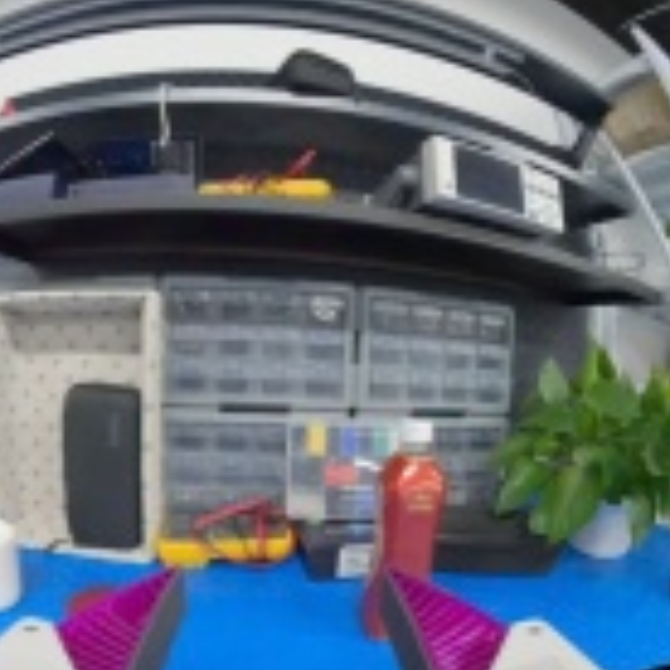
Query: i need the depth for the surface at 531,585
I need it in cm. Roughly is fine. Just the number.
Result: 45
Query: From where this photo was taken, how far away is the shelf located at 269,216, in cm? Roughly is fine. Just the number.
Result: 49
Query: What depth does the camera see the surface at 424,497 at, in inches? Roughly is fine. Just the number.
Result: 14
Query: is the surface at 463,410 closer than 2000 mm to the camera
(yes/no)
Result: Yes.
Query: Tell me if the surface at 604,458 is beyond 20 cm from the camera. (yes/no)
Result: Yes.
